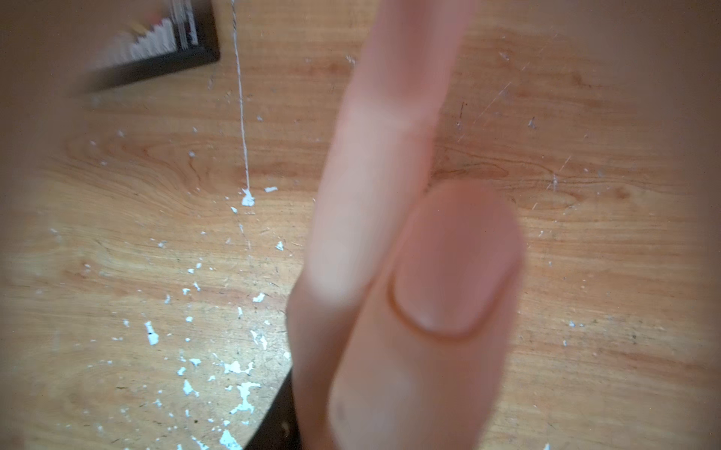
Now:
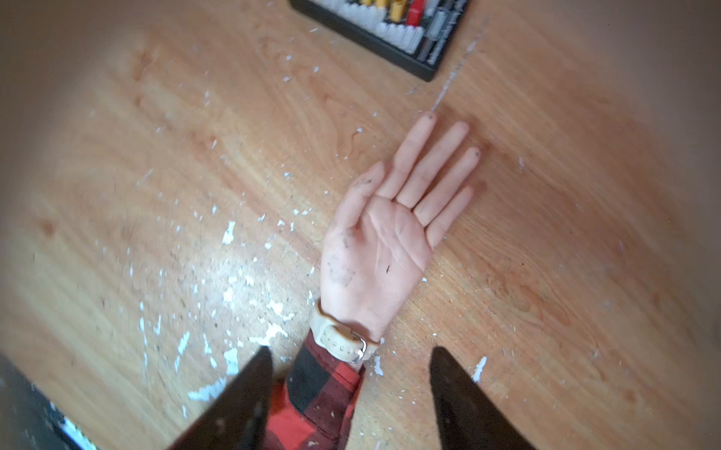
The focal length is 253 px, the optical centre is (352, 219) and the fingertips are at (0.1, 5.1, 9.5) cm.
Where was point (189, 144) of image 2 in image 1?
[69, 284]
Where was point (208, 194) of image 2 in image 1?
[113, 314]
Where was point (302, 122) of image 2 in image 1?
[141, 188]
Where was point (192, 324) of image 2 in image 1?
[176, 435]
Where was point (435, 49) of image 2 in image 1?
[191, 28]
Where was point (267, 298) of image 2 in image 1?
[221, 365]
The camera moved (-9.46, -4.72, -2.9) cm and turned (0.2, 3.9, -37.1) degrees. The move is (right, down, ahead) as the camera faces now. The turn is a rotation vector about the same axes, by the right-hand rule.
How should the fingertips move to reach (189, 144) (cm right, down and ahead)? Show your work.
Match in image 1: (69, 284)
Lens distortion: small
Without the rotation = (69, 284) rotated by (-0.2, -3.9, 37.1) degrees = (48, 85)
Shift in x = 48 − 189 = -141 px
Pixels from centre = 48 − 352 = -304 px
Depth = (focal length × move right − pixels from centre × move ahead) / shift = (253 × (-9.46) − (-304) × (-2.9)) / (-141) = (-2393.38 − 881.6) / (-141) = -3274.98 / (-141) = 23.2 cm
Right of the camera ≈ -15.0 cm
Down from the camera ≈ -6.4 cm
From the fingertips = (right, down, depth) − fingertips = (-15.0, -6.4, 23.2) − (0.1, 5.1, 9.5) = (-15.1, -11.5, 13.7) cm
Would the fingertips close on that exact spot? no
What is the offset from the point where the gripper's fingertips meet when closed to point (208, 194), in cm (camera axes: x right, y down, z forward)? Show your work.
Match in image 1: (113, 314)
Lens distortion: small
Without the rotation = (113, 314) rotated by (-0.2, -3.9, 37.1) degrees = (68, 141)
Shift in x = 68 − 208 = -140 px
Pixels from centre = 68 − 352 = -284 px
Depth = (focal length × move right − pixels from centre × move ahead) / shift = (253 × (-9.46) − (-284) × (-2.9)) / (-140) = (-2393.38 − 823.6) / (-140) = -3216.98 / (-140) = 23.0 cm
Right of the camera ≈ -13.1 cm
Down from the camera ≈ -2.1 cm
From the fingertips = (right, down, depth) − fingertips = (-13.1, -2.1, 23.0) − (0.1, 5.1, 9.5) = (-13.2, -7.2, 13.5) cm
Would the fingertips close on that exact spot? no
